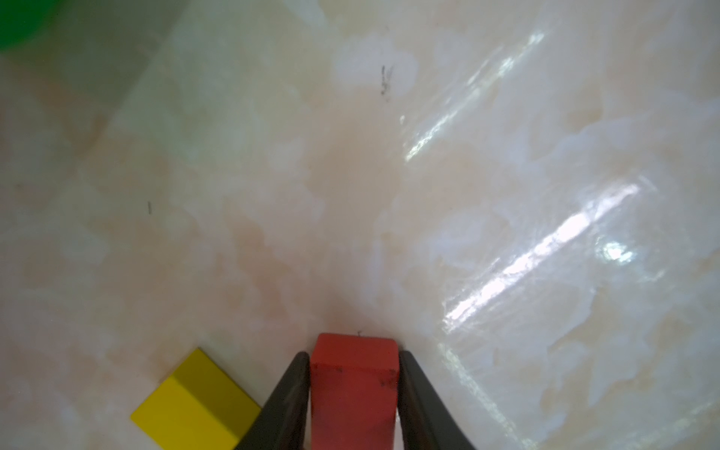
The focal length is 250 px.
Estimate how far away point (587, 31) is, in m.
0.068
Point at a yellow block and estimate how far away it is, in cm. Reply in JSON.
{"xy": [198, 413], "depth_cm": 9.3}
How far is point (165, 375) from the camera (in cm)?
11.1
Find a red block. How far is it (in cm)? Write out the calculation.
Location: (353, 364)
Edges: (310, 391), (397, 391)
Apparent size = 397 − 310 = 87 px
True size ≈ 2.9 cm
Distance from the camera = focal length × true size ÷ apparent size = 250 × 2.9 ÷ 87 = 8.3 cm
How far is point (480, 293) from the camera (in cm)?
8.8
